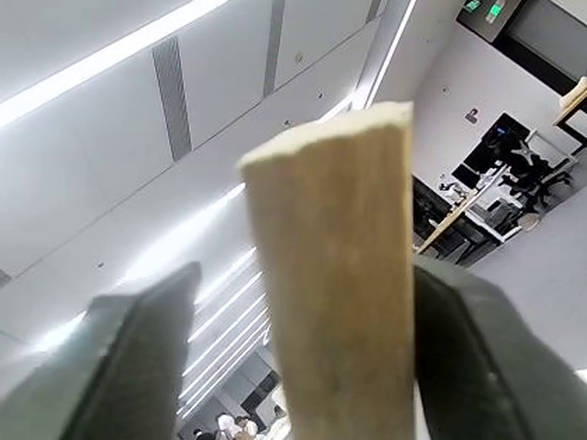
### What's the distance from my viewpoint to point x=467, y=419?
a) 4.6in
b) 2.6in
b) 2.6in

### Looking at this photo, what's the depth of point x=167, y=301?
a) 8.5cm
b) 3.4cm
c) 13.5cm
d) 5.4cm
a) 8.5cm

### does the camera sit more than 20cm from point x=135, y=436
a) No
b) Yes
a) No

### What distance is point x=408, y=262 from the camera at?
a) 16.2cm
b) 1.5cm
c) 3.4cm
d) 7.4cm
d) 7.4cm

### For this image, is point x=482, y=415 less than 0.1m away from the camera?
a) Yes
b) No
a) Yes

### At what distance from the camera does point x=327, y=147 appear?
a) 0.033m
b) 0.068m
b) 0.068m

